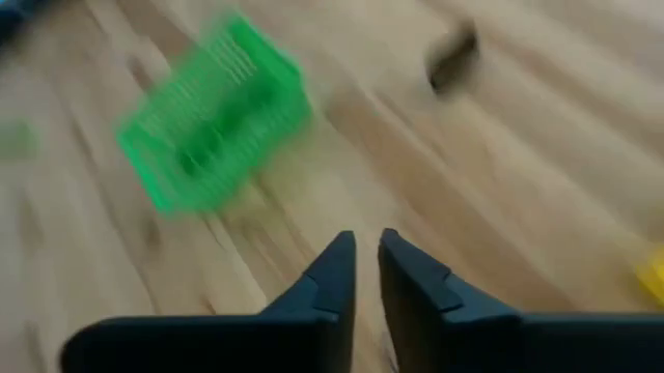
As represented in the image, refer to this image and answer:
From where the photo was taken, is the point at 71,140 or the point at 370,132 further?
the point at 71,140

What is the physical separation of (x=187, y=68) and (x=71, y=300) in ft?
0.85

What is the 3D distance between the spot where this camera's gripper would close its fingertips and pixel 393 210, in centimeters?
15.1

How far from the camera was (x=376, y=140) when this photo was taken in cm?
27.9

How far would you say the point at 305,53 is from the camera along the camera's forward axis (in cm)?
32.8

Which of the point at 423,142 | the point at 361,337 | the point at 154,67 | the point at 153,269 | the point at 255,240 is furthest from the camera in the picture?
the point at 154,67

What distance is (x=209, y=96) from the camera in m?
0.32

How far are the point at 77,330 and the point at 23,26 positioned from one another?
0.47 meters

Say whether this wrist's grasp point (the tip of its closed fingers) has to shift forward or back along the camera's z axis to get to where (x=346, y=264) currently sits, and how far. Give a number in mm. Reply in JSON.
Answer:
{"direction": "back", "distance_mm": 32}

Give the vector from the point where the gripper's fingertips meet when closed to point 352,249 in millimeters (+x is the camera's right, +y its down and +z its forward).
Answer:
(-7, -2, -21)

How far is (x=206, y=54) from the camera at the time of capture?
297 millimetres

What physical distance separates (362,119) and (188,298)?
0.22m

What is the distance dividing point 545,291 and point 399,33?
0.23 meters

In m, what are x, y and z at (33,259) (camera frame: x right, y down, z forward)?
(-0.334, 0.080, 0.365)

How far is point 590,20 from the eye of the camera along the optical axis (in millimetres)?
251

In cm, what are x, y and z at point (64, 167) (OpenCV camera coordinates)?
(-32.4, -2.3, 39.4)

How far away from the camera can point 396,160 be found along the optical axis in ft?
0.88

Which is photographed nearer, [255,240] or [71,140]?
[255,240]

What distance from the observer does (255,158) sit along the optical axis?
27.8 cm

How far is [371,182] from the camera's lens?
269mm

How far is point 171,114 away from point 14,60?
40.1cm

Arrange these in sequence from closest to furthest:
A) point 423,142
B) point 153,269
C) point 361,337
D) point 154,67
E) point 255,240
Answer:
1. point 361,337
2. point 423,142
3. point 255,240
4. point 153,269
5. point 154,67

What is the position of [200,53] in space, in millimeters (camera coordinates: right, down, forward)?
(-121, -117, 293)

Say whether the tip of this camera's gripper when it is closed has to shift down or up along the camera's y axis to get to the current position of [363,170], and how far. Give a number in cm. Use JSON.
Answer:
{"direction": "up", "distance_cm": 3.2}

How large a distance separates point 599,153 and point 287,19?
0.30m

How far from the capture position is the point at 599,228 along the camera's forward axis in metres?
0.21
